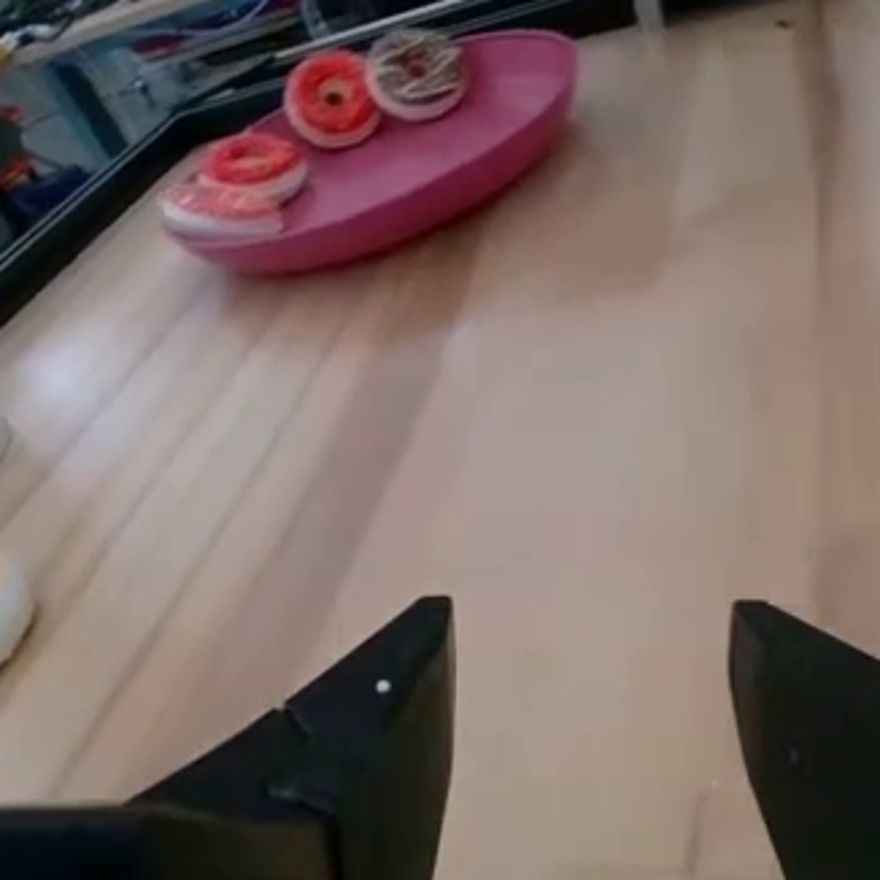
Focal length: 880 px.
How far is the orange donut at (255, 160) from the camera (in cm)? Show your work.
Real size ≈ 5.0 cm
Edge pixels: (207, 151), (307, 176)
Apparent size = √((307 − 207)² + (176 − 151)²) = 103 px
Depth = focal length × real size ÷ apparent size = 880 × 5.0 ÷ 103 = 42.7 cm
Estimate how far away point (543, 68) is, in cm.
39.3
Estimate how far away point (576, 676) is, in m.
0.172
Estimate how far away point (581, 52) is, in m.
0.453
